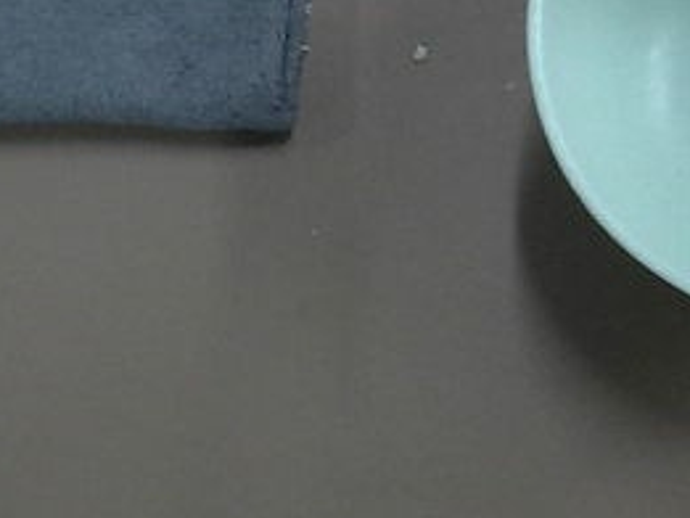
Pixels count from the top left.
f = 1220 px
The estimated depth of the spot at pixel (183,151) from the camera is 34.6 centimetres.
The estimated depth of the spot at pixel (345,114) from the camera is 33.4 centimetres.
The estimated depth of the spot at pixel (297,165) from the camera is 33.6 centimetres.
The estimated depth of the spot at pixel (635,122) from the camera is 28.6 centimetres.
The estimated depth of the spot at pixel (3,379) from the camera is 35.0 centimetres.
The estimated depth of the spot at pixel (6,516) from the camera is 34.3 centimetres.
